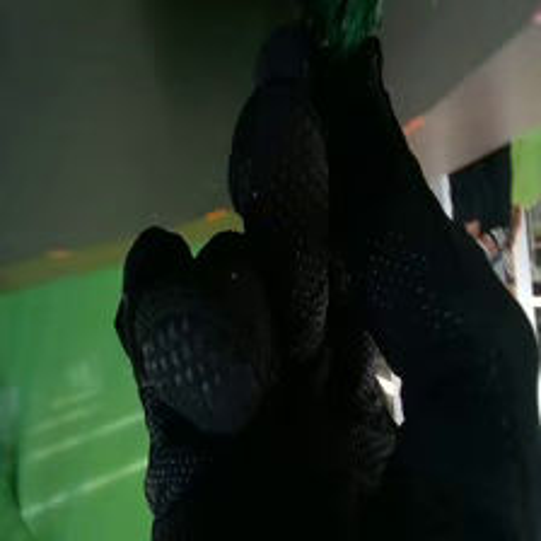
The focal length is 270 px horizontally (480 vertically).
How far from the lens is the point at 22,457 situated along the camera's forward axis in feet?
3.401

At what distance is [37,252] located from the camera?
243 mm

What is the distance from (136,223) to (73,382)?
111.3 centimetres

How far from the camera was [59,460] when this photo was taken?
105.4 centimetres

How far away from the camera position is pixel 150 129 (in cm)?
14.4

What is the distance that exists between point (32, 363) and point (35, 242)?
113.9 centimetres

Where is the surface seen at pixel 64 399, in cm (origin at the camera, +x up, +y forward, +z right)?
(-29.3, 107.1, -82.9)

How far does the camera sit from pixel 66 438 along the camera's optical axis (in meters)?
1.065

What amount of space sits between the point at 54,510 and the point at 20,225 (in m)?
1.199

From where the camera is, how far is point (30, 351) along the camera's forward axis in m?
1.062

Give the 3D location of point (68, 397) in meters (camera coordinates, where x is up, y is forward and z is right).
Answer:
(-0.288, 1.075, -0.813)

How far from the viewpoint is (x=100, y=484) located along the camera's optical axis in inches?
42.73

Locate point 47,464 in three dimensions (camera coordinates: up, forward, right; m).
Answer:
(-0.428, 1.046, -0.874)

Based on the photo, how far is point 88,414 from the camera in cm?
108.7

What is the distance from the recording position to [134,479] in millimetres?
1123

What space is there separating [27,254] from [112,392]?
1.022 metres

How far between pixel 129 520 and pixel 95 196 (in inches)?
47.14

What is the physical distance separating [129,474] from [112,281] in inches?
17.98
